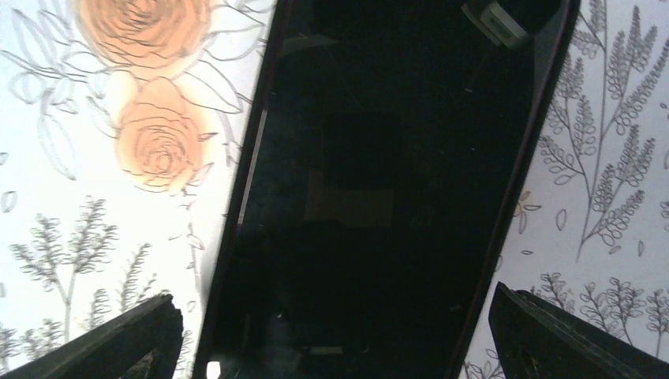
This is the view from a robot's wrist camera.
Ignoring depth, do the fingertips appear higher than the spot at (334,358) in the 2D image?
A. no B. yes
B
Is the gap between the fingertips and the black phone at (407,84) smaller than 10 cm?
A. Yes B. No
A
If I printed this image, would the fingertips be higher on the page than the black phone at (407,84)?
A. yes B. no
B
